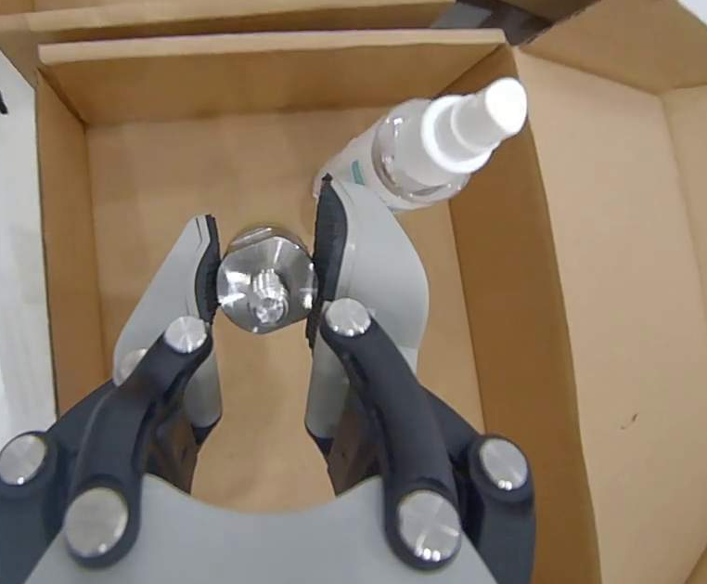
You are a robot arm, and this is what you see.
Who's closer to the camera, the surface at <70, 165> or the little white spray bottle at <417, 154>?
The little white spray bottle at <417, 154> is nearer.
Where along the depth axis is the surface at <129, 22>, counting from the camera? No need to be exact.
Around 6 in.
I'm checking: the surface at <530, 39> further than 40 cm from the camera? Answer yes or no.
No
